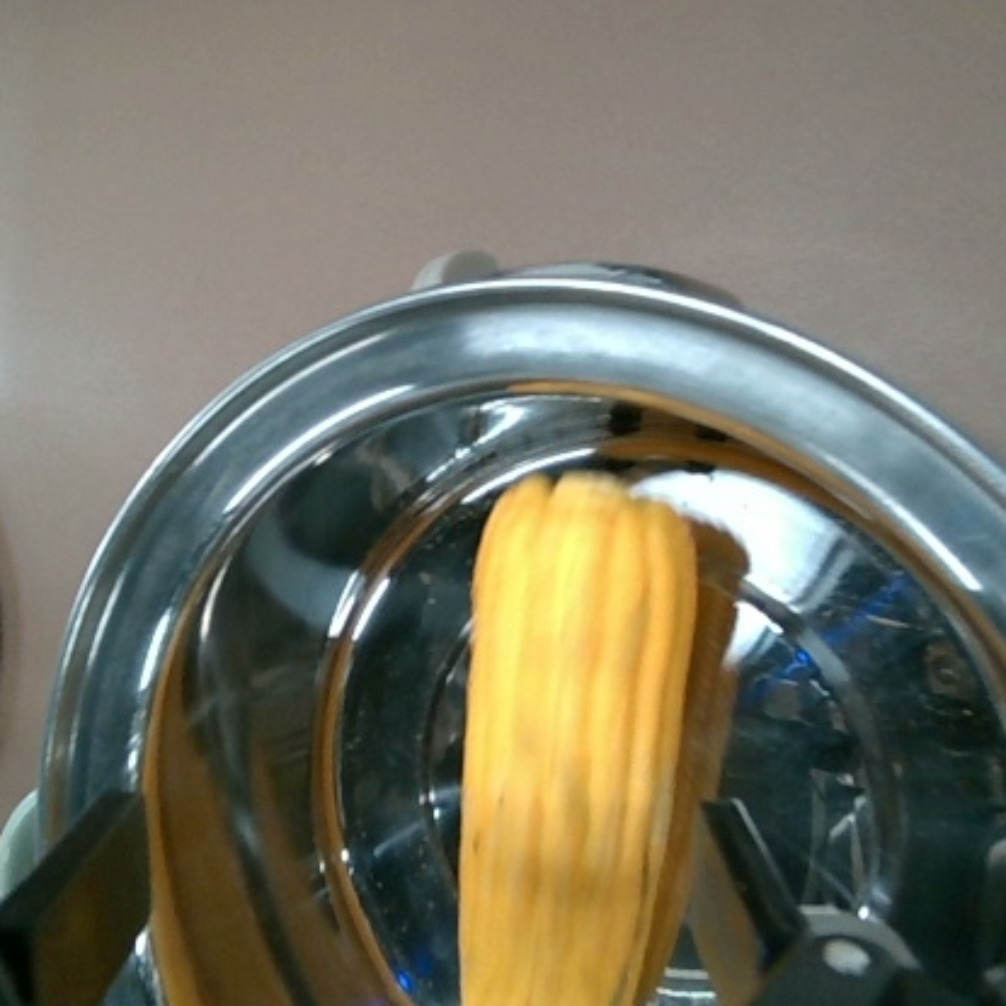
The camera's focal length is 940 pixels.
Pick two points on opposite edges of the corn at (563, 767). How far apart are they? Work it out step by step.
Real size ≈ 6.2 cm
Edge pixels: (463, 762), (713, 776)
Size in pixels = √((713 - 463)² + (776 - 762)²) = 250 px
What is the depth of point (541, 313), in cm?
16.7
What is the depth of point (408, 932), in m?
0.249
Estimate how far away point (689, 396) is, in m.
0.159
